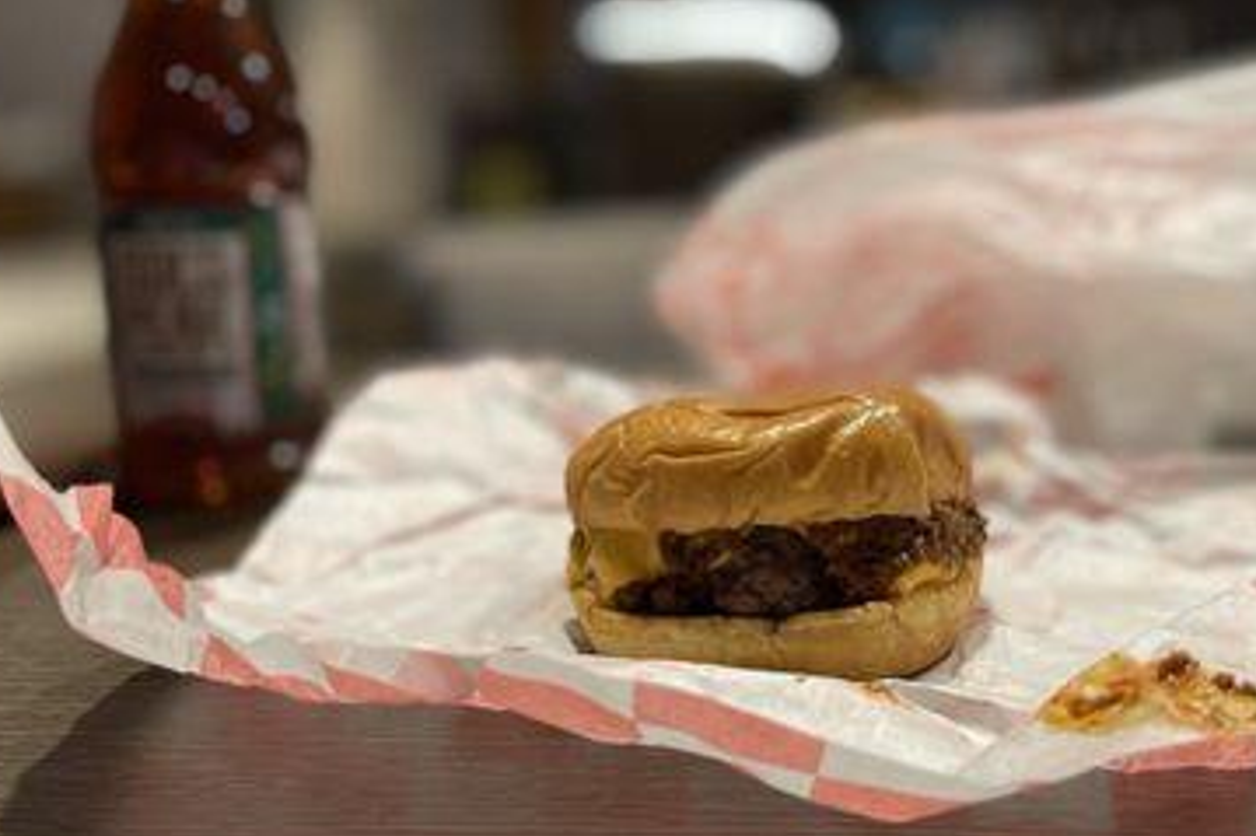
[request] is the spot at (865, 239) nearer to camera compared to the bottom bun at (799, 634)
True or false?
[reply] False.
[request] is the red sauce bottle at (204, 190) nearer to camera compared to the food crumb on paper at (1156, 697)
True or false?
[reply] False.
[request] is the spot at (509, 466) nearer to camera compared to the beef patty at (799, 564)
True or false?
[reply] False.
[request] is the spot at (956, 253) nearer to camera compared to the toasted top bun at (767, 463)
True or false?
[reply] False.
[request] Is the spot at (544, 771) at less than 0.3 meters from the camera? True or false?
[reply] False.
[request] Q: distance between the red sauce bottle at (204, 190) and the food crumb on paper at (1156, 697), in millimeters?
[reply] 326
